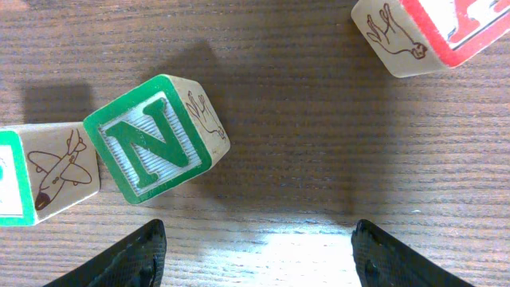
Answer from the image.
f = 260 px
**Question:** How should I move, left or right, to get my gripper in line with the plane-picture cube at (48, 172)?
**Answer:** left

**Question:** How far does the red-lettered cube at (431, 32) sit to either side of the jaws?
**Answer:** 0.044 meters right

